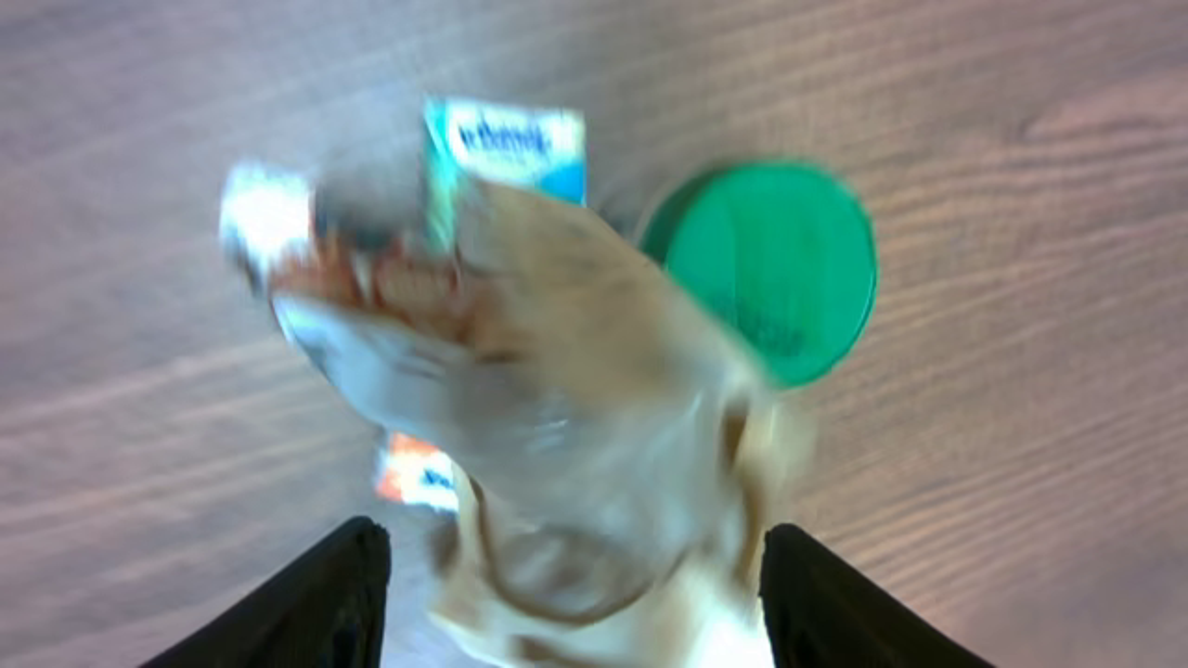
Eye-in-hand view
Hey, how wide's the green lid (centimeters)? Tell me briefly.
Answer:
Best guess: 6.4 cm.
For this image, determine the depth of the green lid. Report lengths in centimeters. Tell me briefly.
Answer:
Estimated at 16.2 cm.
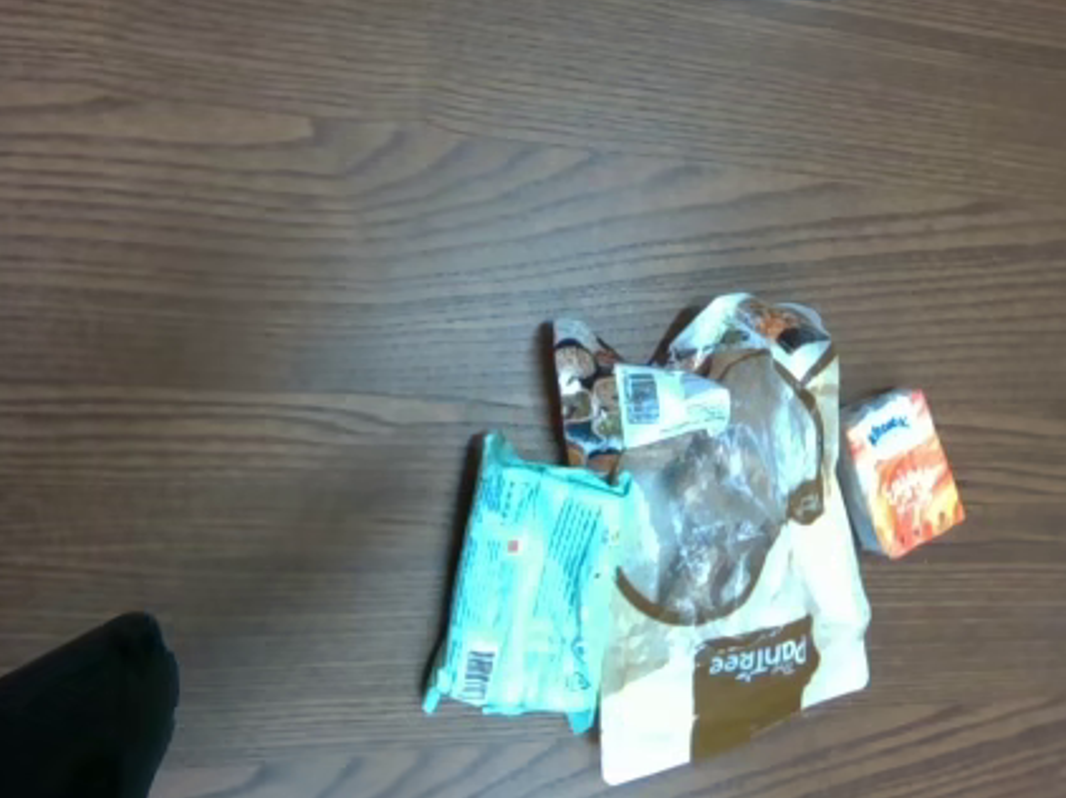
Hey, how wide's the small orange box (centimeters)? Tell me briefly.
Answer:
Best guess: 5.5 cm.
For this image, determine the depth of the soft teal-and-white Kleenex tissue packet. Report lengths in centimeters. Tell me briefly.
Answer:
Estimated at 36.3 cm.
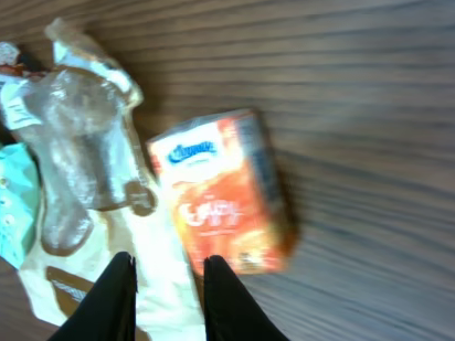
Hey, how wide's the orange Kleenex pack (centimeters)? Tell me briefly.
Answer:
Best guess: 5.5 cm.
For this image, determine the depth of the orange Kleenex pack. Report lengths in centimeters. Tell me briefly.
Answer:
Estimated at 16.9 cm.
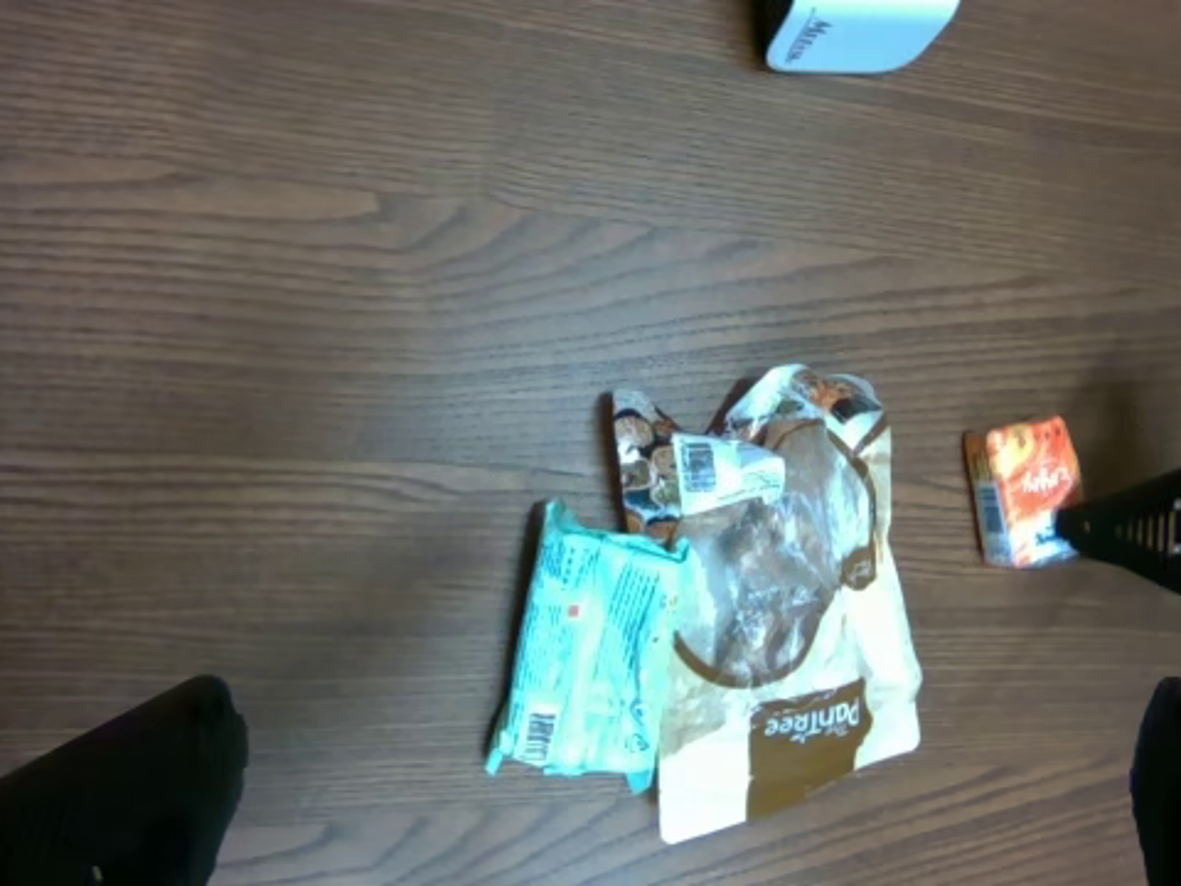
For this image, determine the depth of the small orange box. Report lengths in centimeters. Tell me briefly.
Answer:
Estimated at 42.9 cm.
